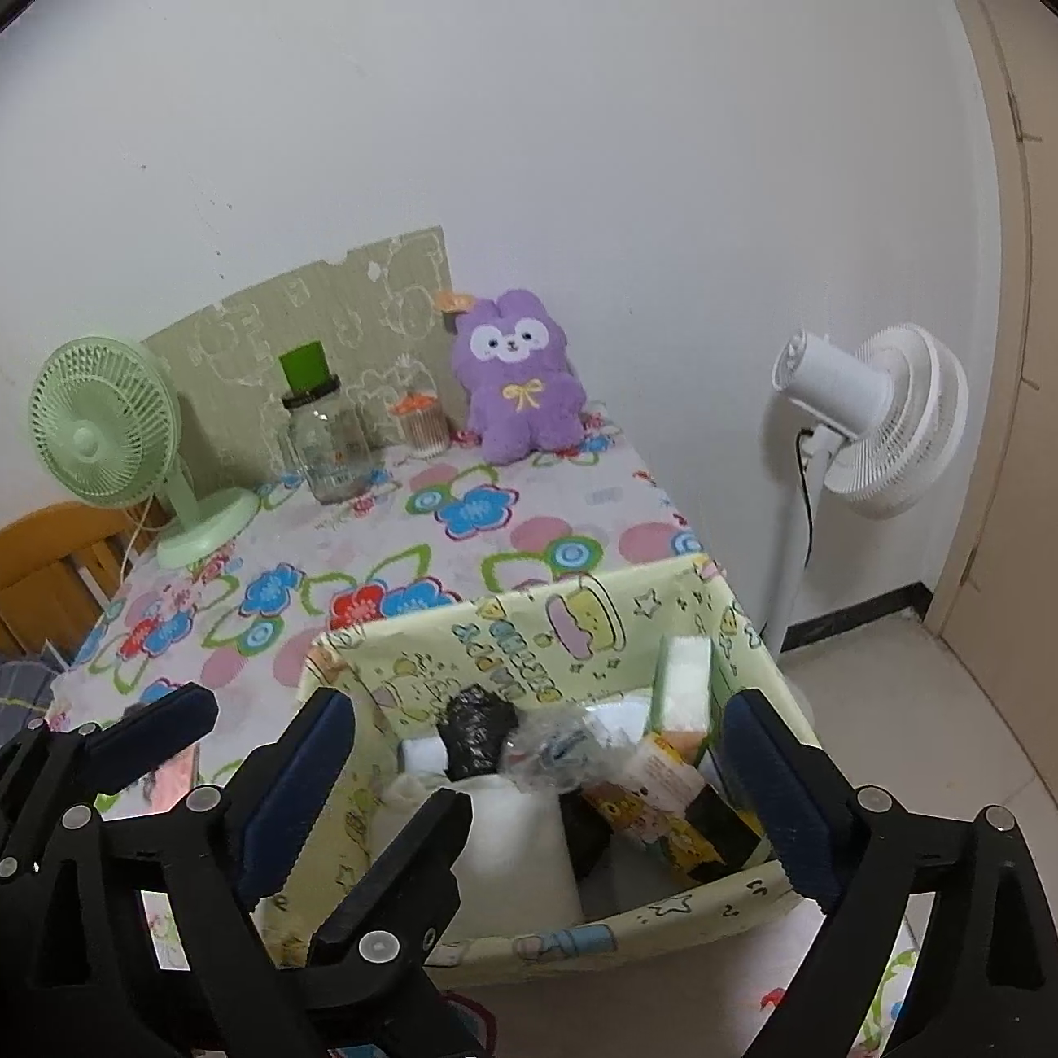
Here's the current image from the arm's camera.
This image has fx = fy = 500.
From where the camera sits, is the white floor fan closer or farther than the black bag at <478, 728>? farther
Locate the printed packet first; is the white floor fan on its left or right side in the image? right
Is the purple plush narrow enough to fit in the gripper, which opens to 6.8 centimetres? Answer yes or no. no
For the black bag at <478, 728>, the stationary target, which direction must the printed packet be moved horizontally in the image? left
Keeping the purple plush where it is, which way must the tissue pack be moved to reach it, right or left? left
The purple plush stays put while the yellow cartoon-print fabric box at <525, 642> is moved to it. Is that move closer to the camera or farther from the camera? farther
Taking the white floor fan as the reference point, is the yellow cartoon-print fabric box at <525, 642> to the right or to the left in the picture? left
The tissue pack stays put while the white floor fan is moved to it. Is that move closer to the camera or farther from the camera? closer
